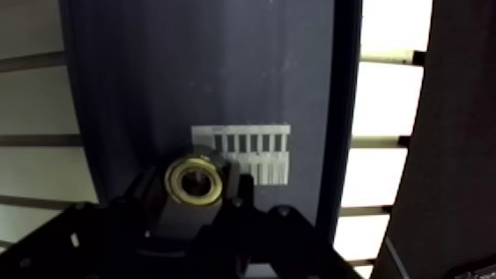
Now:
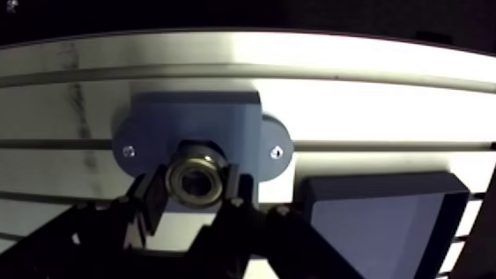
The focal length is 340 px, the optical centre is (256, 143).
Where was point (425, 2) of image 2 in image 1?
out of view
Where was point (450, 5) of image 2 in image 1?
out of view
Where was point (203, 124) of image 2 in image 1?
out of view
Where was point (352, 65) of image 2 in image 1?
out of view
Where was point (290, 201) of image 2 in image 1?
out of view
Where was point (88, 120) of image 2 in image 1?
out of view
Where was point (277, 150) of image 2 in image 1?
out of view
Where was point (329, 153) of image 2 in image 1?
out of view
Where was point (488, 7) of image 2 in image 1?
out of view
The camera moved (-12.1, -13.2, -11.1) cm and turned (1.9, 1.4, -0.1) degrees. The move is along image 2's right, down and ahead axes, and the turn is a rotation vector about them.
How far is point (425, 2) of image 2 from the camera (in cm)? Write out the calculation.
In image 1: out of view, so can't triangulate
Depth ≈ 106.2 cm
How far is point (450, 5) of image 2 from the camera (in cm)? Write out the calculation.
In image 1: out of view, so can't triangulate
Depth ≈ 106.6 cm
